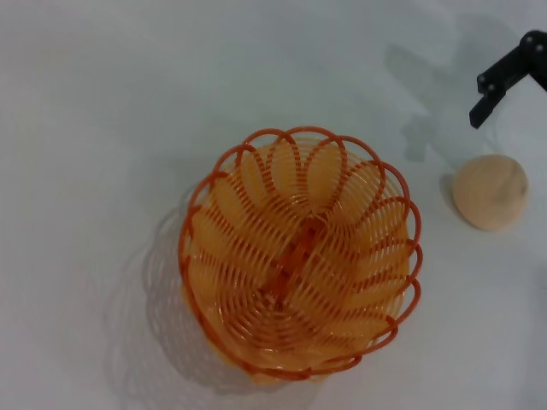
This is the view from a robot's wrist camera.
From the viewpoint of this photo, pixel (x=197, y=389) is 27.7cm away.
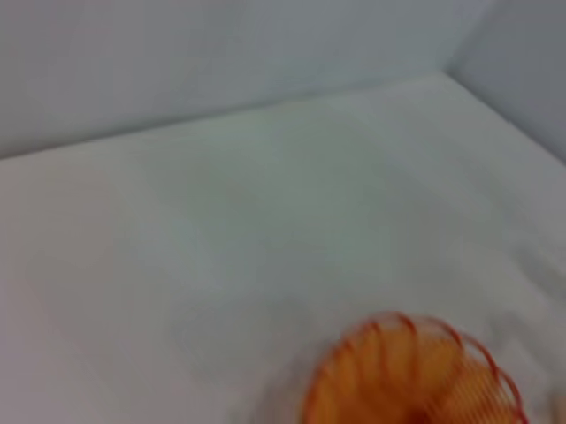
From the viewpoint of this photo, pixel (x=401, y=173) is 61.5cm away.
